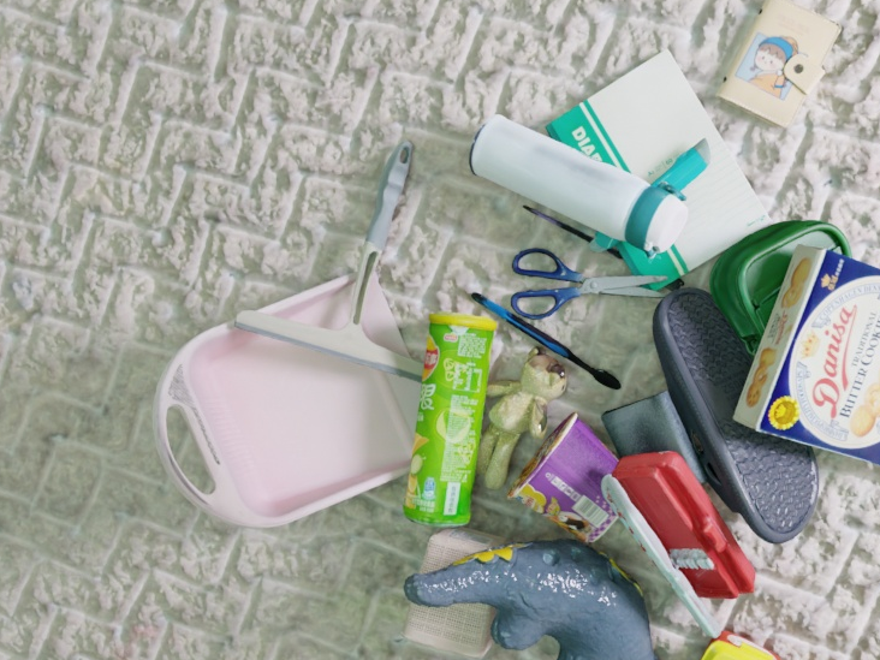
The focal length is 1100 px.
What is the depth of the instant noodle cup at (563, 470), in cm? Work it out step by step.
Edges: (588, 425), (534, 511)
Physical size across the line of sight ≈ 10.3 cm
Size in the image = sqrt((588 - 534)^2 + (511 - 425)^2) = 102 px
Depth = focal length * physical size / size in the image = 1100 * 10.3 / 102 = 111.1 cm
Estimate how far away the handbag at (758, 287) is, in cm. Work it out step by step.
Edges: (835, 226), (733, 329)
Physical size across the line of sight ≈ 14.3 cm
Size in the image = sqrt((835 - 733)^2 + (329 - 226)^2) = 145 px
Depth = focal length * physical size / size in the image = 1100 * 14.3 / 145 = 108.5 cm
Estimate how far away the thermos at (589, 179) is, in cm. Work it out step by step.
Edges: (474, 140), (681, 233)
Physical size across the line of sight ≈ 22.7 cm
Size in the image = sqrt((681 - 474)^2 + (233 - 140)^2) = 227 px
Depth = focal length * physical size / size in the image = 1100 * 22.7 / 227 = 110.0 cm
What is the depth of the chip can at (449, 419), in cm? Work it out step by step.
Edges: (465, 314), (435, 526)
Physical size across the line of sight ≈ 22.1 cm
Size in the image = sqrt((465 - 435)^2 + (526 - 314)^2) = 214 px
Depth = focal length * physical size / size in the image = 1100 * 22.1 / 214 = 113.6 cm
